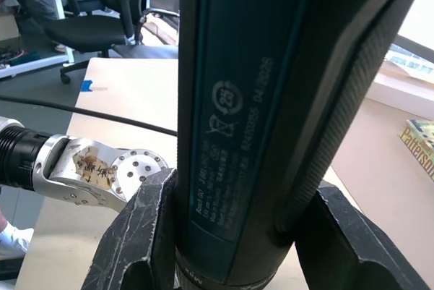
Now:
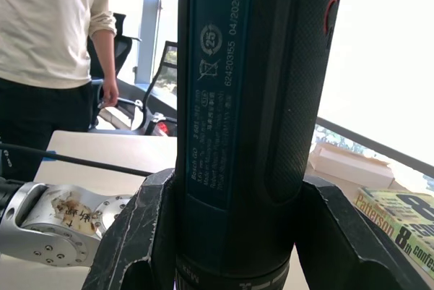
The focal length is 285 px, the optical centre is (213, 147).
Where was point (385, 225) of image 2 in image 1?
[429, 164]
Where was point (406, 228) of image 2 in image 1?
out of view
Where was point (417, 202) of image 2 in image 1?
out of view
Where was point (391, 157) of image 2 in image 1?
out of view
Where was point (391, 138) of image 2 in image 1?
out of view
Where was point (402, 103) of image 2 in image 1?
out of view
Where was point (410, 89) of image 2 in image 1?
out of view
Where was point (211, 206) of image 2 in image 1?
on the gripper
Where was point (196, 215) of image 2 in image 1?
on the gripper
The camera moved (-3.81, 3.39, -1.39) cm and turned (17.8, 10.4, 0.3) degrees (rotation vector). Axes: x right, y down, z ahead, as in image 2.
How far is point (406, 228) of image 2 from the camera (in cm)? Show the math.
Match in image 1: out of view, so can't triangulate
Depth by eye: about 44.3 cm
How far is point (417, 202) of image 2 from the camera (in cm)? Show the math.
Match in image 1: out of view, so can't triangulate
Depth by eye: about 54.1 cm
